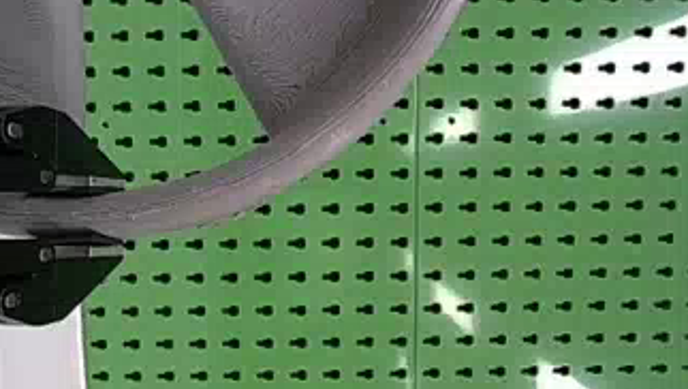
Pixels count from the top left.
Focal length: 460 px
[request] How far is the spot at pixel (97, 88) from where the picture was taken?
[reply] That's 639 mm.
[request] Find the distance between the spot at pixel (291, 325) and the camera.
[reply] The depth is 671 mm.
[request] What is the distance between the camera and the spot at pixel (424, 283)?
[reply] About 686 mm from the camera.
